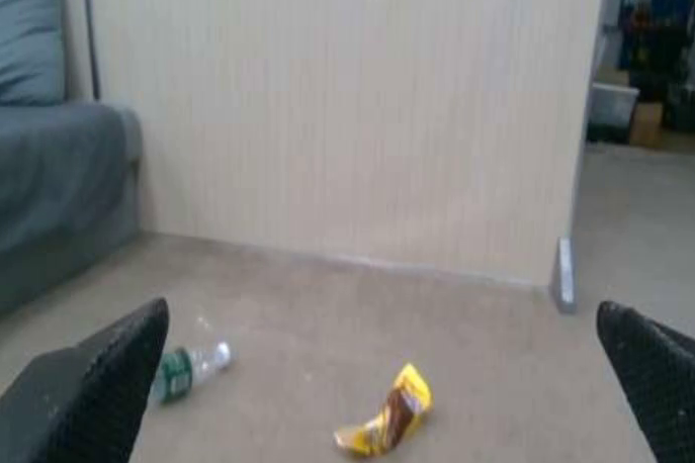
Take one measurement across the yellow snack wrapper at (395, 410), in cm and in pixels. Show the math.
Actual size ≈ 16.5 cm
Edge pixels: (351, 452), (425, 383)
Size in pixels = √((425 − 351)² + (452 − 383)²) = 101 px
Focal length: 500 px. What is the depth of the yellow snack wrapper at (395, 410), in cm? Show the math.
Depth = focal length × actual size / size in pixels = 500 × 16.5 / 101 = 81.7 cm
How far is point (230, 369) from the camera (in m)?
0.959
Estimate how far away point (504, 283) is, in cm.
138.9
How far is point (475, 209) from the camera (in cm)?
138.2
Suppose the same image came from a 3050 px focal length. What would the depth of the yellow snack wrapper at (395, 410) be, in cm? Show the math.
Depth = focal length × actual size / size in pixels = 3050 × 16.5 / 101 = 498.3 cm
